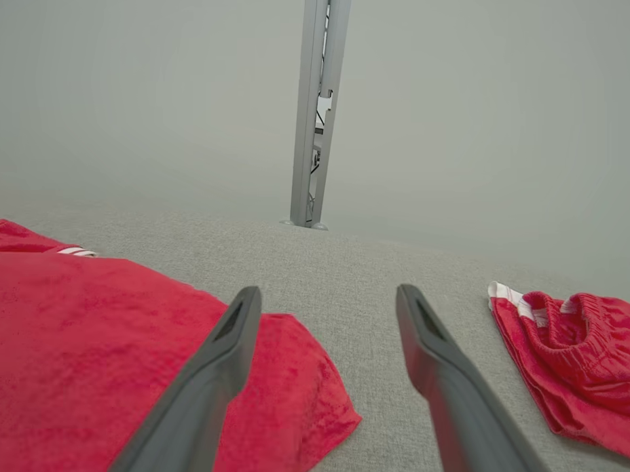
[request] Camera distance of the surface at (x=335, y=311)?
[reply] 267mm
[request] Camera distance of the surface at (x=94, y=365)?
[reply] 178mm
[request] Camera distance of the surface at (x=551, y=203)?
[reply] 653mm
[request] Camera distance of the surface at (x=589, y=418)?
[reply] 191mm
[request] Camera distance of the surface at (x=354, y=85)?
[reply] 616mm
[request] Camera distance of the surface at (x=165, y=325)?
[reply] 202mm
